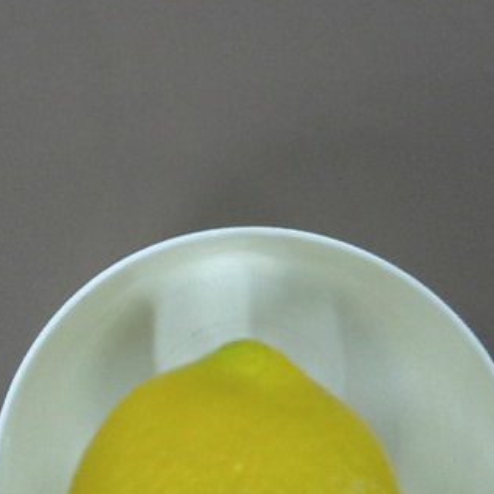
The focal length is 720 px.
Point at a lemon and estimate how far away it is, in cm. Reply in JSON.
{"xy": [229, 441], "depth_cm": 14.6}
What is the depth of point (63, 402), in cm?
18.5
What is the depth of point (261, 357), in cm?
17.0
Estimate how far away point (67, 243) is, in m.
0.213
